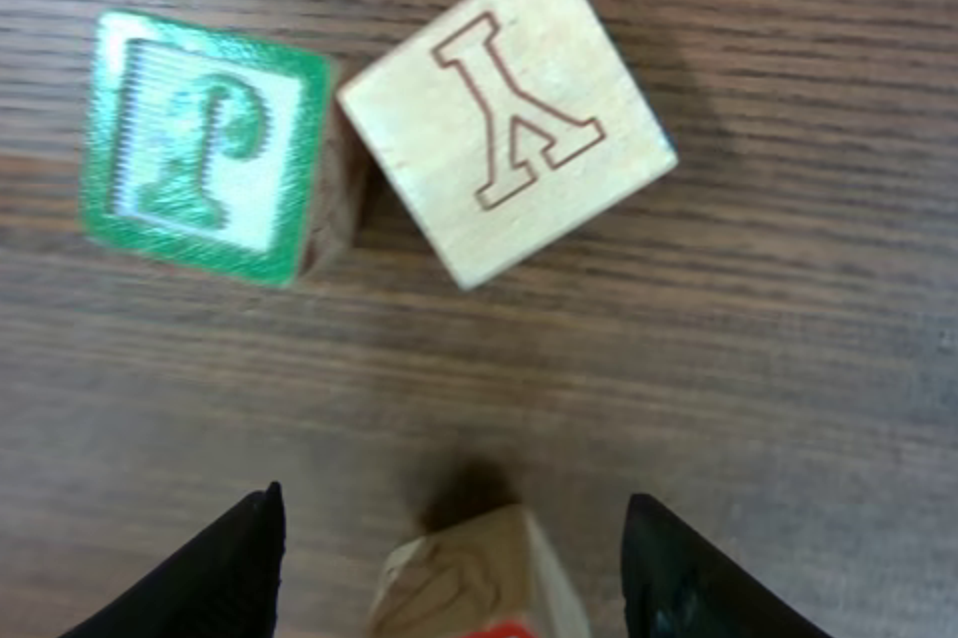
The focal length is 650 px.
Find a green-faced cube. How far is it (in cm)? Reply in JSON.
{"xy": [225, 167], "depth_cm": 8.1}
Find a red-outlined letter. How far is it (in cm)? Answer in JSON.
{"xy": [519, 115], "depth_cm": 7.6}
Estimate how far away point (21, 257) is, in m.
0.12
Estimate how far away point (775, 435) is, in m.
0.11
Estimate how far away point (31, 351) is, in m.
0.12
